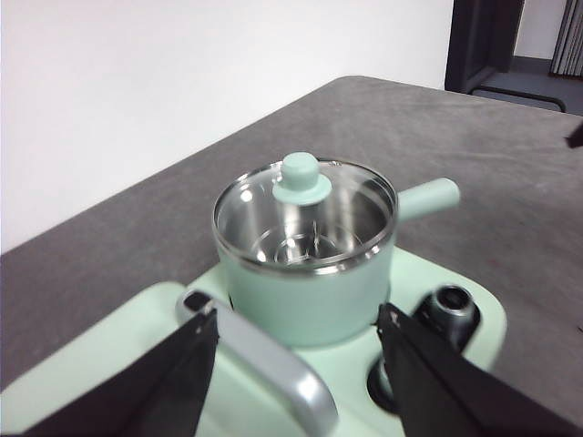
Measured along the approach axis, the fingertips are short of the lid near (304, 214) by 22.5 cm.
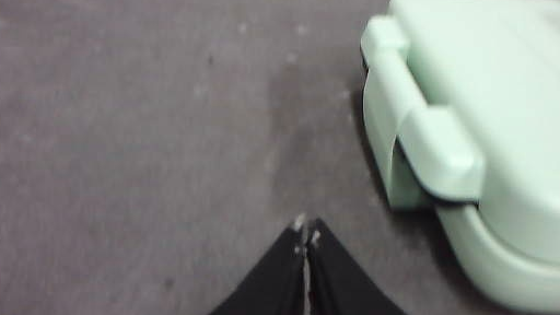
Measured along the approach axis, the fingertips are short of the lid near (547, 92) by 14.8 cm.
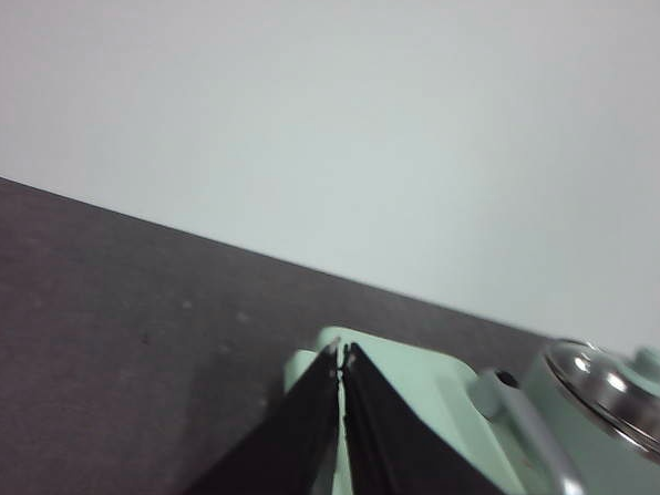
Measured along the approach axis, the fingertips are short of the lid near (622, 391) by 25.2 cm.
